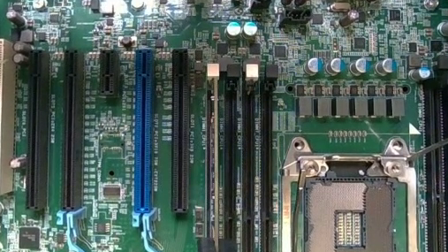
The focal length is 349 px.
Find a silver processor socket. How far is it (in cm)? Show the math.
Position in the image: (347, 225)
Edge pixels: (307, 230), (391, 230)
Size in pixels = 391 - 307 = 84 px
True size ≈ 4.8 cm
Distance = focal length * true size / size in pixels = 349 * 4.8 / 84 = 19.9 cm
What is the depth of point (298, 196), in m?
0.177
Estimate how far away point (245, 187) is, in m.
0.197
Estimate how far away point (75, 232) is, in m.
0.187
